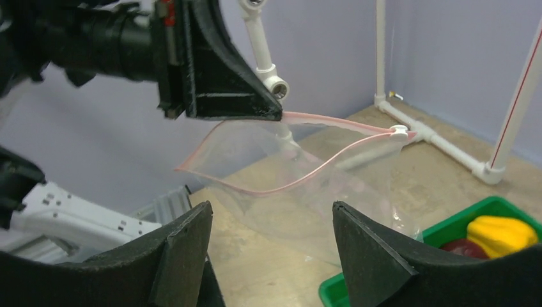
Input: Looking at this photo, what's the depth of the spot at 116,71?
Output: 23 centimetres.
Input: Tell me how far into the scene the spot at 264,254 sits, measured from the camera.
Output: 58 centimetres.
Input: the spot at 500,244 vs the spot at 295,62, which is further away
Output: The spot at 295,62.
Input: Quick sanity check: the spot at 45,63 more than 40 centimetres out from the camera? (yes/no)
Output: No.
